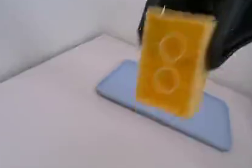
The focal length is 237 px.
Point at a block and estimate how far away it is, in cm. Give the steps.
Pixel: (161, 31)
Edge pixels: (141, 57), (205, 68)
Size in pixels = sqrt((205 - 141)^2 + (68 - 57)^2) = 65 px
Physical size: about 3.1 cm
Depth = focal length * physical size / size in pixels = 237 * 3.1 / 65 = 11.3 cm
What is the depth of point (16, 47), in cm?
53.3
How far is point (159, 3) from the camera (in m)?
0.12
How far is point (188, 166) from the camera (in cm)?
49.9
